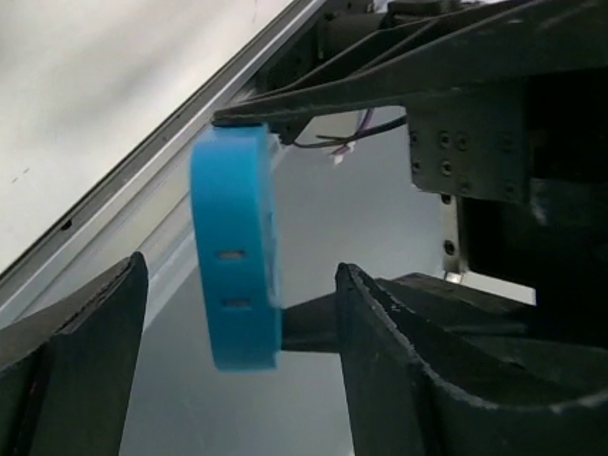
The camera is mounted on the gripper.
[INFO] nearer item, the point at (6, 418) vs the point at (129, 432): the point at (6, 418)
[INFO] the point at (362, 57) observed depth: 18.8 cm
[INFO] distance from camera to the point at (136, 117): 33.2 cm
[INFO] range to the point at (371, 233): 65.5 cm
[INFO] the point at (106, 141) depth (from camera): 31.6 cm
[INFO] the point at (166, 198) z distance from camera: 36.4 cm
